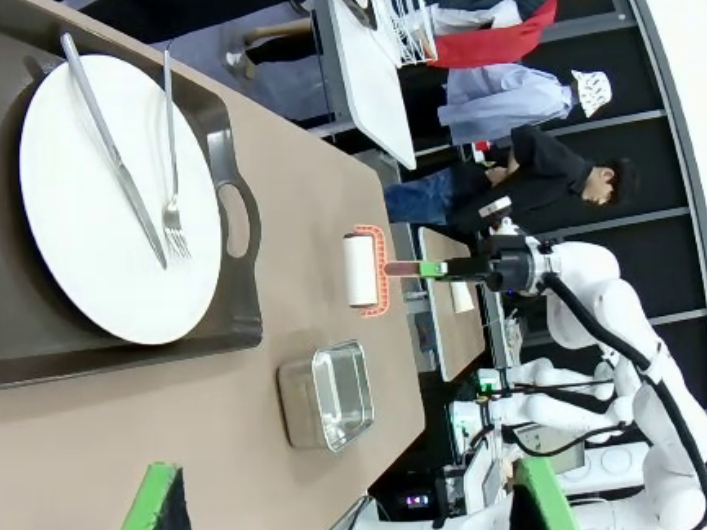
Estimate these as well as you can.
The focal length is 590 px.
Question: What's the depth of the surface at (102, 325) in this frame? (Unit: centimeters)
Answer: I'd say 41.4 cm.

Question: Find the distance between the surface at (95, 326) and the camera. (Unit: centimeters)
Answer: The surface at (95, 326) sits about 43.7 cm away.

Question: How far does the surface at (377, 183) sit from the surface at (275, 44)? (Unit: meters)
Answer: Estimated: 1.810 m.

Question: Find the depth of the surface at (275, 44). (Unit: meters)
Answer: Roughly 2.807 m.

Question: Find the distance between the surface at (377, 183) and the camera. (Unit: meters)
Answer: 1.311 m from the camera.

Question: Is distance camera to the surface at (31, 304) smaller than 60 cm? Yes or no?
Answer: Yes

